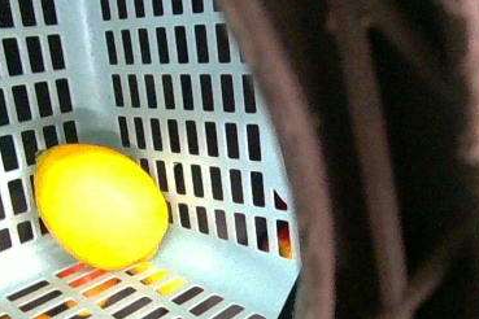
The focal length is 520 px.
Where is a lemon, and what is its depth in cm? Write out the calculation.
Location: (101, 206)
Edges: (45, 150), (151, 256)
Apparent size = √((151 - 45)² + (256 - 150)²) = 150 px
Physical size ≈ 8.6 cm
Distance = focal length × physical size / apparent size = 520 × 8.6 / 150 = 29.8 cm
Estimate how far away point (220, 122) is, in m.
0.29
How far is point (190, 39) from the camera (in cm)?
27.9
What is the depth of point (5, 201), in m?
0.30
